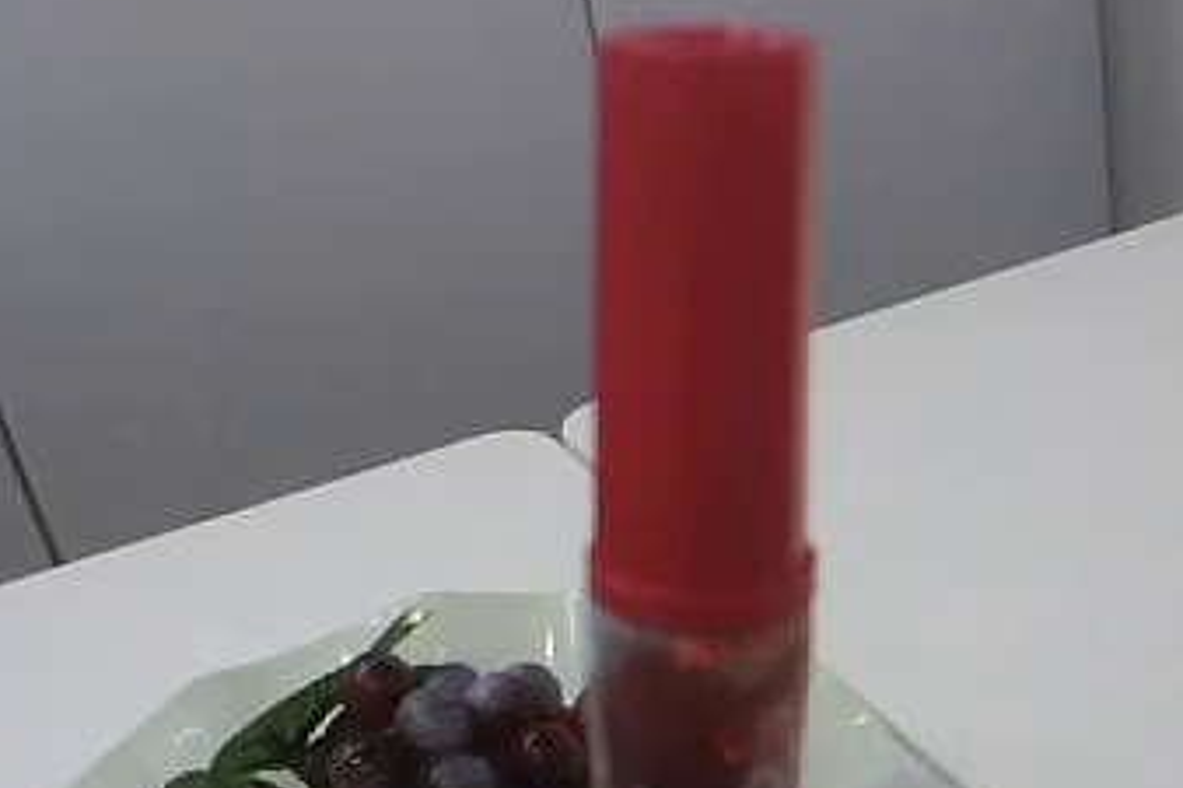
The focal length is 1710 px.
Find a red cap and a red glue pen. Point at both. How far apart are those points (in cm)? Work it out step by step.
Red cap: at (708, 103), depth ≈ 8.6 cm
Red glue pen: at (701, 583), depth ≈ 9.5 cm
Offset across the image ≈ 2.4 cm
Depth offset = 9.5 - 8.6 = 0.9 cm
Total distance = sqrt(offset across the image^2 + depth offset^2) = sqrt(2.4^2 + 0.9^2) = 2.6 cm
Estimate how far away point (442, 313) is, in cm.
113.1
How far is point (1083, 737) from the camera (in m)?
0.50
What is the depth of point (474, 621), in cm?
50.6
